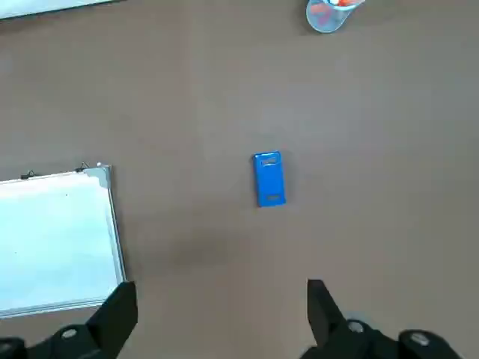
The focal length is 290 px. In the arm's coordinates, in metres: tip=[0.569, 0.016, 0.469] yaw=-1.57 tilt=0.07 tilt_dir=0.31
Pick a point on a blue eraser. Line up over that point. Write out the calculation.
Blue eraser: at (268, 166)
Spot straight below the gripper: (241, 195)
Error right in the image: about 0.053 m
Error up in the image: about 0.061 m
Image right, in the arm's axes = (cos(yaw), sin(yaw)) = (cos(-1.57), sin(-1.57)) = (0.001, -1.000)
Image up, in the arm's axes = (-sin(yaw), cos(yaw)) = (1.000, 0.001)
Move = error right * image right + error up * image up = 0.053 * (0.001, -1.000) + 0.061 * (1.000, 0.001) = (0.061, -0.053) m
Target = tip + move = (0.569, 0.016) + (0.061, -0.053) = (0.630, -0.037) m
Distance to move = sqrt(0.061^2 + (-0.053)^2) = 0.081 m
Lined up to begin with (within 0.02 m)? 0.081 >= 0.02, so no
